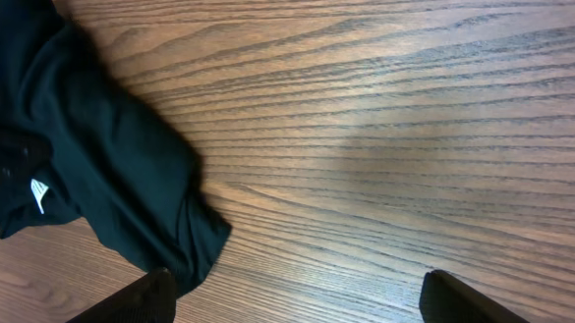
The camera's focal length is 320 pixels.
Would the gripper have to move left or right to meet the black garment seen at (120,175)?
Left

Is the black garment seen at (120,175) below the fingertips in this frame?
No

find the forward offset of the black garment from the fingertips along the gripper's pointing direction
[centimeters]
16.0 centimetres

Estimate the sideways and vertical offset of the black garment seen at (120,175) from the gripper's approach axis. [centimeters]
Left by 14.5 centimetres; down by 4.0 centimetres

